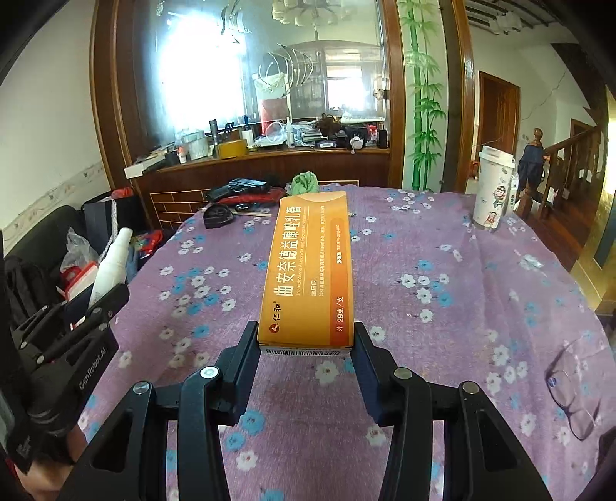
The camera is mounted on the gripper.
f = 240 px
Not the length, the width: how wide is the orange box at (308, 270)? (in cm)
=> Something like 4.5 cm.
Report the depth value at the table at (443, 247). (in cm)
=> 37.2 cm.
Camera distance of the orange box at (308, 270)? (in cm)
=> 12.5 cm, roughly.
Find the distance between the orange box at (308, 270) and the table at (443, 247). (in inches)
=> 13.9 in
